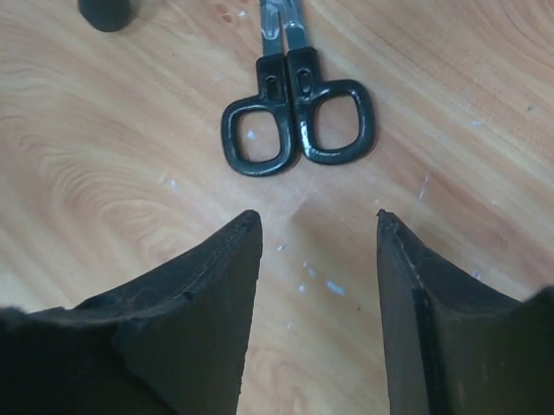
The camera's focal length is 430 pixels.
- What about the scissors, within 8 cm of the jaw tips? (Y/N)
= Y
